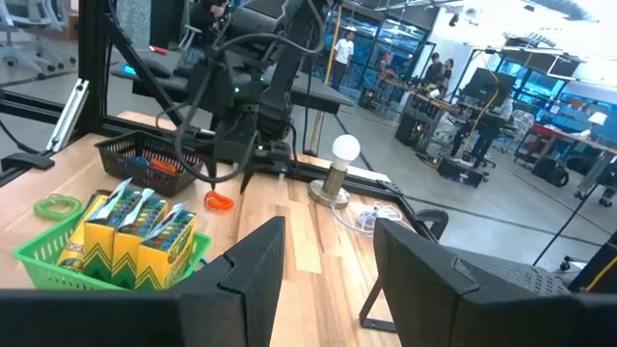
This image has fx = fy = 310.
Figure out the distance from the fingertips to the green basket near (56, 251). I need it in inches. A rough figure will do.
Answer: 14
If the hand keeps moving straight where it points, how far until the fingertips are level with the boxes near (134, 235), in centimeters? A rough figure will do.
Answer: 16
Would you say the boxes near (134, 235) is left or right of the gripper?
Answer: left
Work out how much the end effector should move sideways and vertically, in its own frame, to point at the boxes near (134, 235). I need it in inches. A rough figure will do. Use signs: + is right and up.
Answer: -7, -4
